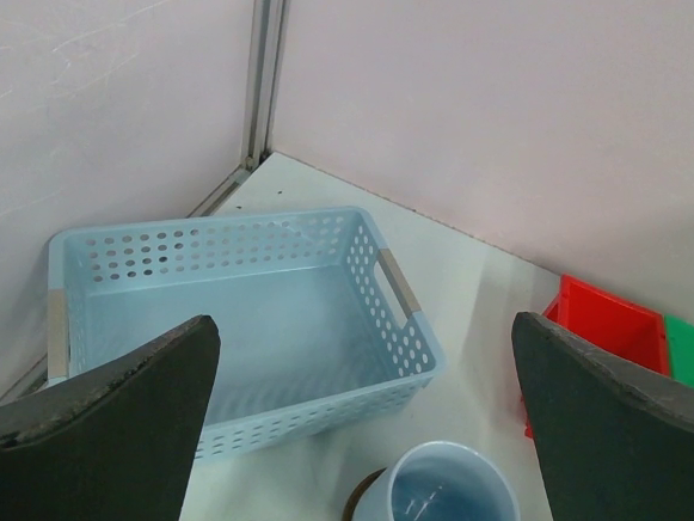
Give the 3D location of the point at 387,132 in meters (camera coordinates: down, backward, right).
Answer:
(-0.165, -0.662, 0.053)

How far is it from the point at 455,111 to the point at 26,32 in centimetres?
43.4

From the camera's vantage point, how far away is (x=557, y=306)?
1.778ft

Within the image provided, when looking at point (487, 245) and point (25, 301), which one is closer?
point (25, 301)

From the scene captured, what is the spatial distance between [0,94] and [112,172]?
14.9 centimetres

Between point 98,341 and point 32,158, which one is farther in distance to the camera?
point 98,341

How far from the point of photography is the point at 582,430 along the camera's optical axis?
10.0 cm

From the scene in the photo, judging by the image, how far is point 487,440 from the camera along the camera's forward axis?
49.3 cm

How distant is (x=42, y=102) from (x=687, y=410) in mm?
432

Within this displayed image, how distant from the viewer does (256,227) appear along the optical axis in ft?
1.749

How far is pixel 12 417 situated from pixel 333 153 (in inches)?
25.80

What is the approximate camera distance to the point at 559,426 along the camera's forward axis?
0.111 metres

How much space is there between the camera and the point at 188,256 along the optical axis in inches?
20.58

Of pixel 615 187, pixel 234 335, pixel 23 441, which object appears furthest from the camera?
pixel 615 187

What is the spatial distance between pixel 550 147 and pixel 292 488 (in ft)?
1.511

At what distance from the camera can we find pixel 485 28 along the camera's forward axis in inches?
21.44

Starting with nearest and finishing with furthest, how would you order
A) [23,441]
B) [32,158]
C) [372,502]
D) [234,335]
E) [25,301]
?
1. [23,441]
2. [372,502]
3. [32,158]
4. [25,301]
5. [234,335]

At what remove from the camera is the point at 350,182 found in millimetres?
729

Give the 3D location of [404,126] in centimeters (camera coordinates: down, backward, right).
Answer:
(-17.0, -64.8, 7.3)

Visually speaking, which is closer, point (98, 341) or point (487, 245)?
point (98, 341)

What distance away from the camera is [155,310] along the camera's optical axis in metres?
0.515

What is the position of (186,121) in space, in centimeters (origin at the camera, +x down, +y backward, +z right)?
(-15.4, -57.7, -17.6)

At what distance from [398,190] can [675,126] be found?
13.16 inches
